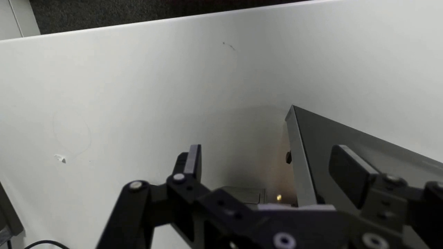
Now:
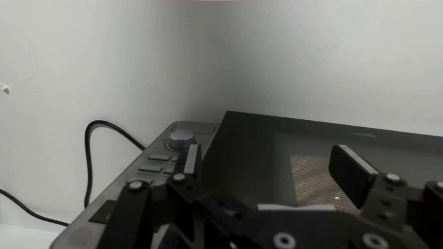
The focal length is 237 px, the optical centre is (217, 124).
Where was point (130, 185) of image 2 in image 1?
on the gripper
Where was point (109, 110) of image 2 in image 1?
[157, 176]
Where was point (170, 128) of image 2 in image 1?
hidden
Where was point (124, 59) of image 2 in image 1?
[171, 134]
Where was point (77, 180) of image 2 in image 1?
hidden
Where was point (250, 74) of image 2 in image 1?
[288, 145]
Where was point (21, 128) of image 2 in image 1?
[76, 191]
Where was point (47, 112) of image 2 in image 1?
[100, 178]
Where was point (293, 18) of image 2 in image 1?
[327, 99]
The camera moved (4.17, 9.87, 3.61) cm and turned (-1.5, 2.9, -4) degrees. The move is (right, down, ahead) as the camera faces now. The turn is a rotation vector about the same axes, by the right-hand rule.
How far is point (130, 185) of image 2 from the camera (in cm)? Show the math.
Same point in image 1: it moves with the camera, so can't triangulate
Depth by eye ≈ 10.7 cm
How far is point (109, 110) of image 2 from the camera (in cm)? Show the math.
Same point in image 1: (157, 176)
Lens distortion: small
Corrected for the turn = (157, 176) rotated by (1.5, -2.9, 4) degrees = (141, 165)
Disparity in y = 165 - 110 = 55 px
Pixels from centre = 165 - 124 = 41 px
Depth = (focal length × move down - pixels from centre × move ahead) / disparity = (237 × 9.87 - 41 × 3.61) / 55 = (2339.19 - 148.01) / 55 = 2191.18 / 55 = 39.8 cm
